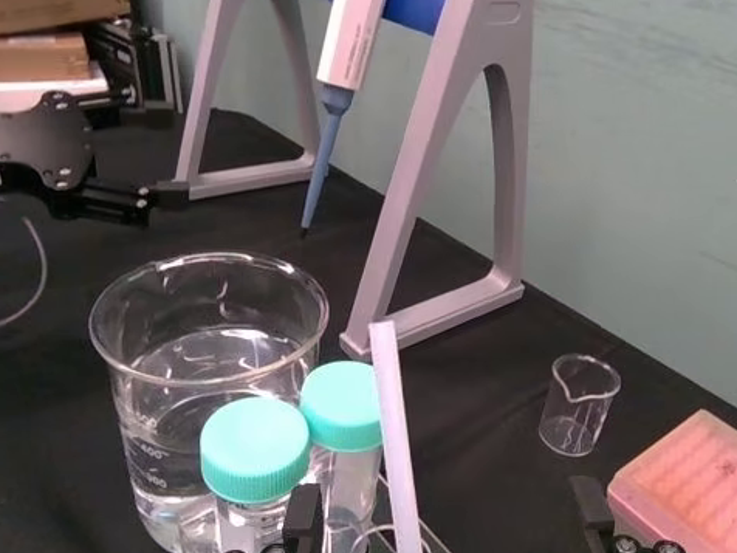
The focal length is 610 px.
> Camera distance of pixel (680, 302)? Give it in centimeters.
The depth is 68.0 cm.
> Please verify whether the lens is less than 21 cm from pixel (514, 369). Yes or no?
no
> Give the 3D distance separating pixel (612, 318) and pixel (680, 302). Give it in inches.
approx 3.9 in
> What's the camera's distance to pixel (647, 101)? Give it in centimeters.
Approximately 64.4 cm.
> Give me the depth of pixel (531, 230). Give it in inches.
Around 32.6 in.
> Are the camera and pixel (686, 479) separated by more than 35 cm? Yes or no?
no
